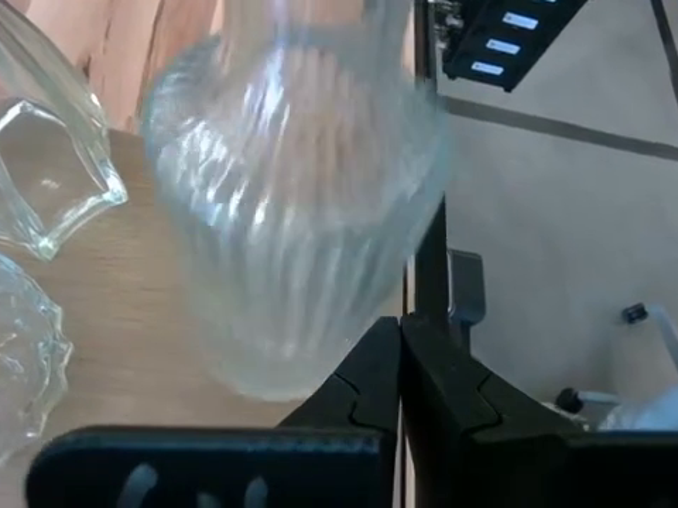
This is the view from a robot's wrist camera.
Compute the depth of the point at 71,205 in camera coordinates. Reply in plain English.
The distance between the lens and the point at 71,205 is 17 cm.

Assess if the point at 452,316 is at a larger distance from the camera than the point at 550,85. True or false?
False.

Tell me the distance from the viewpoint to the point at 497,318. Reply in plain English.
From where the picture was taken, the point at 497,318 is about 130 cm away.

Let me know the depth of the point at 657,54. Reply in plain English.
The image puts the point at 657,54 at a depth of 199 cm.

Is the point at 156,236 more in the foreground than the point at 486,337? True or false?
True.

